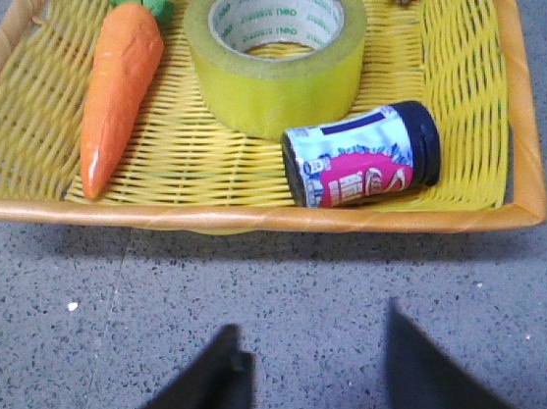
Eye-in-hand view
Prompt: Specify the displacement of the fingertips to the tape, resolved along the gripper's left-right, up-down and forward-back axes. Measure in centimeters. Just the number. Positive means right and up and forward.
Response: (-2.1, 5.9, 18.8)

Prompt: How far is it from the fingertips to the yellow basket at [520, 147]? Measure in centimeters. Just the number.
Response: 16.9

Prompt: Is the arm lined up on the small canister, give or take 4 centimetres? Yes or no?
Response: yes

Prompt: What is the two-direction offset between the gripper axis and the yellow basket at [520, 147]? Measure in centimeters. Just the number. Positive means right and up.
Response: (9.9, 2.3)

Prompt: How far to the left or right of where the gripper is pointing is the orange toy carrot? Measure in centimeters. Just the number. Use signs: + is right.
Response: -11.8

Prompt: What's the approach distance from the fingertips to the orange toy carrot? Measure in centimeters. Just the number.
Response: 20.5

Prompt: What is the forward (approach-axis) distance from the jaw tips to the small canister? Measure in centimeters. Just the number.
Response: 14.6

